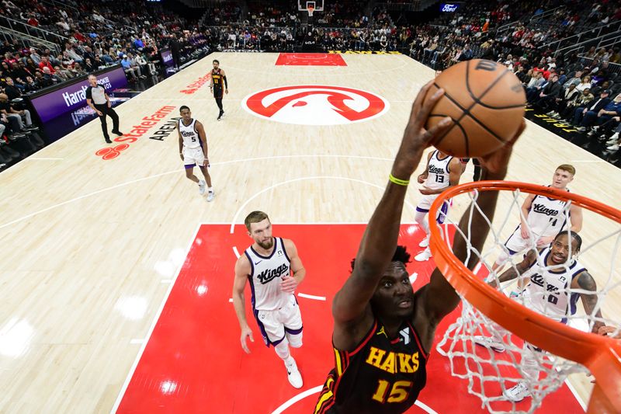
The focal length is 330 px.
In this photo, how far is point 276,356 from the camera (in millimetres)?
3594

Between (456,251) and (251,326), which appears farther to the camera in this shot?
(251,326)

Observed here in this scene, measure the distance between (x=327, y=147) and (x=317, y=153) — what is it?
495mm

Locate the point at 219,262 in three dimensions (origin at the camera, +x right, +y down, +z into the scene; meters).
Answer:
(-1.36, 0.84, 4.88)

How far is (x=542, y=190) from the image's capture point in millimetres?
1908

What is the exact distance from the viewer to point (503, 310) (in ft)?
3.91

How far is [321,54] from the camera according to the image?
75.2 feet

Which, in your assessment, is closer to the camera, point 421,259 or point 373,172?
point 421,259

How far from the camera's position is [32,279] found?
466 cm

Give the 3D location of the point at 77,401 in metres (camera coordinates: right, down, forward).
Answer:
(-2.30, 1.92, 3.21)

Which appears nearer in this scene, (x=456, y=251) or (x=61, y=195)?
(x=456, y=251)

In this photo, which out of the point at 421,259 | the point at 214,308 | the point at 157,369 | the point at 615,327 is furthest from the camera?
the point at 421,259

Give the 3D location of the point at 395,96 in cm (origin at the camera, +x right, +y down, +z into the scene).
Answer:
(342, -443, 1310)

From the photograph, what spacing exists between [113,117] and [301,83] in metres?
8.15

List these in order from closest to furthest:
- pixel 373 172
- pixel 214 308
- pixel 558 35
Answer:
pixel 214 308 → pixel 373 172 → pixel 558 35

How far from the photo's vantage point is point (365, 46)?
25422 mm

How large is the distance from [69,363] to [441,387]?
3.96 m

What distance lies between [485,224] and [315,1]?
110 ft

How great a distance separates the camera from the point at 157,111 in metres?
11.1

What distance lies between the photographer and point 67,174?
24.1ft

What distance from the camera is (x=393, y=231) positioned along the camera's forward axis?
1158 mm

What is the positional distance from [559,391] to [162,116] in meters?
11.5

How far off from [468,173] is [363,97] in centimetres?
660
